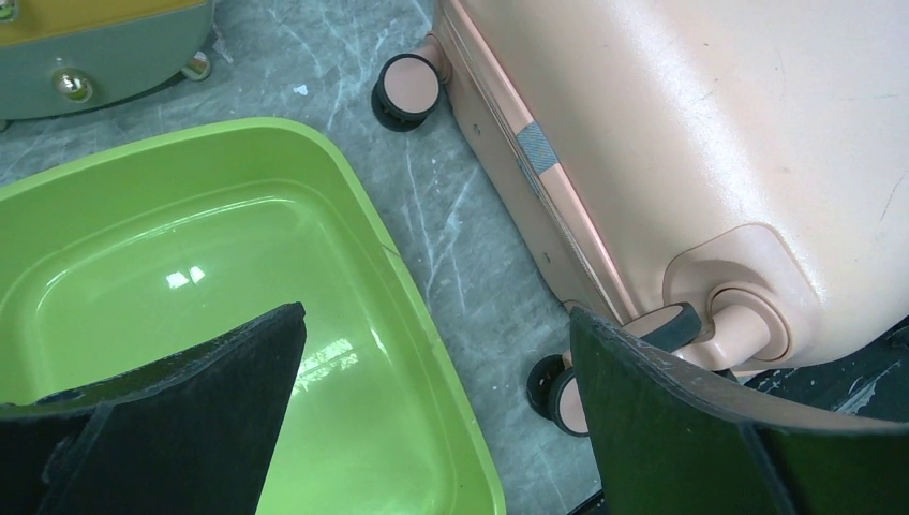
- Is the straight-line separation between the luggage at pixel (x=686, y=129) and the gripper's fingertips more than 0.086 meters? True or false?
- true
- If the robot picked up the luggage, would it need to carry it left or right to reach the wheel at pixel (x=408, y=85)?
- left
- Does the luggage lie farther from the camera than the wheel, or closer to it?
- closer
